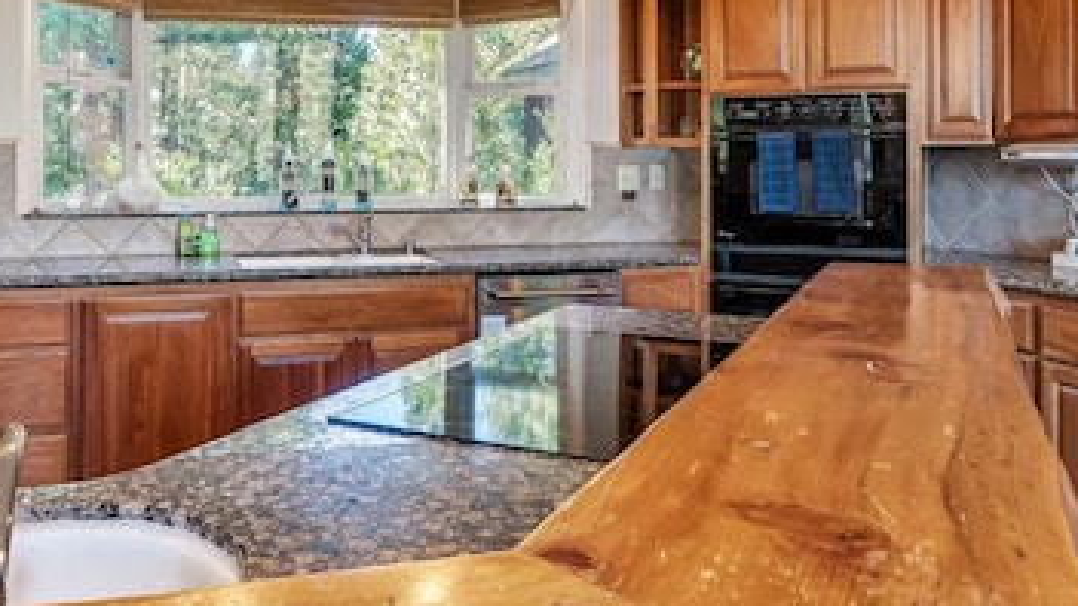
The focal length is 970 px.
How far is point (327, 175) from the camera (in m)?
4.332
